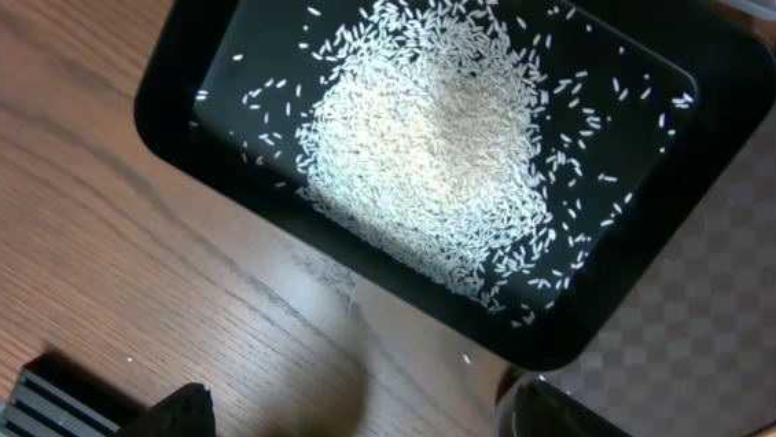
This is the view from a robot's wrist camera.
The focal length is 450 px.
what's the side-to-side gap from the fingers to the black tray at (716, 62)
Right 175 millimeters
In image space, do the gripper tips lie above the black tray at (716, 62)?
No
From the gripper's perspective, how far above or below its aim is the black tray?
Up 59 millimeters
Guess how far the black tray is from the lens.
216 millimeters
